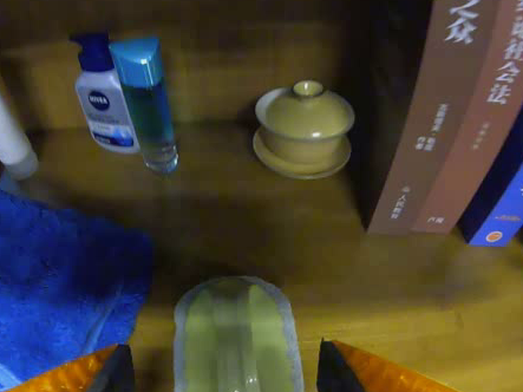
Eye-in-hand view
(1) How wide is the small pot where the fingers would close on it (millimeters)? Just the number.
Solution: 73
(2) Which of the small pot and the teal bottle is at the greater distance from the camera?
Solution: small pot
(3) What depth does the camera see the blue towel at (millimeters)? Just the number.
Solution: 206
